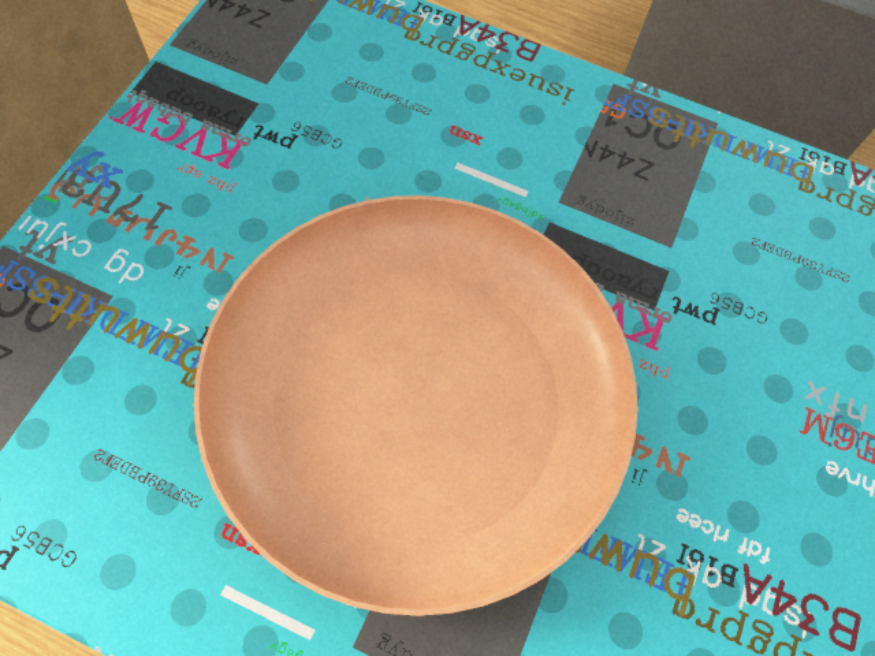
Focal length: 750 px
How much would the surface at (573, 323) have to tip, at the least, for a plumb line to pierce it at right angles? 32 deg.
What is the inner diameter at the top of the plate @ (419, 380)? 26.1 centimeters.
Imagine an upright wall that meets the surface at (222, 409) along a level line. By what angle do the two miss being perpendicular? 40 deg.
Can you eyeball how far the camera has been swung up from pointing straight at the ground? 25 deg.
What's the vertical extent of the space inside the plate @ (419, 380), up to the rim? 3.5 centimeters.
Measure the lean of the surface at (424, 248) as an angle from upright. 64 deg.
